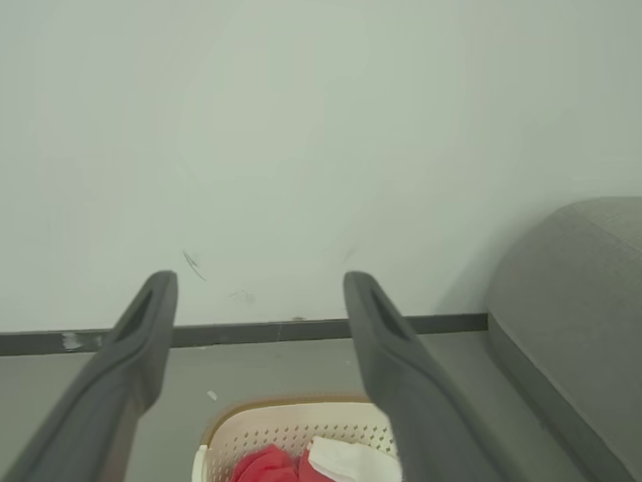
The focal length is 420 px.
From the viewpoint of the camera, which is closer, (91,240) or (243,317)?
(91,240)

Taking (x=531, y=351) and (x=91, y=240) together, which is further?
(x=531, y=351)

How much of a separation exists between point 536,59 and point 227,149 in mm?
435

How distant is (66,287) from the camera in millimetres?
589

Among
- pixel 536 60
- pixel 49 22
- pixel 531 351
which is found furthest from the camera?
pixel 531 351

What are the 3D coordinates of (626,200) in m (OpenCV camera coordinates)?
(0.456, -0.061, 0.686)

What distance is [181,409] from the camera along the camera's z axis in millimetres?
609

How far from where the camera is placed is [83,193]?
52.2cm

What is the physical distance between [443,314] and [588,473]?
316 millimetres

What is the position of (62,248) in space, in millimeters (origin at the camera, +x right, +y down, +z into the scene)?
(-364, 12, 554)

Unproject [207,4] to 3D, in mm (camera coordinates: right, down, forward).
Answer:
(-126, -262, 447)

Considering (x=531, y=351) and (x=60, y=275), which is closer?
(x=60, y=275)

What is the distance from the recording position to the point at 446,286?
81.2cm

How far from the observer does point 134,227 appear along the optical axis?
1.872 ft

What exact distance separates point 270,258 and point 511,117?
1.343 feet

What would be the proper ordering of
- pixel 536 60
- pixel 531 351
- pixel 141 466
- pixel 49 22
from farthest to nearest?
pixel 531 351 > pixel 536 60 > pixel 141 466 > pixel 49 22

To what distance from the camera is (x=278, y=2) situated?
468mm

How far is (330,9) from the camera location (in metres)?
0.489

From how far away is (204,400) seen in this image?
2.067 feet

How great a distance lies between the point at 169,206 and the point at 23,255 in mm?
216

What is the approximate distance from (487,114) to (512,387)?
47.1 centimetres

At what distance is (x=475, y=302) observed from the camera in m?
0.860

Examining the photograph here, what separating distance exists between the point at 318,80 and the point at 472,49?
206 mm
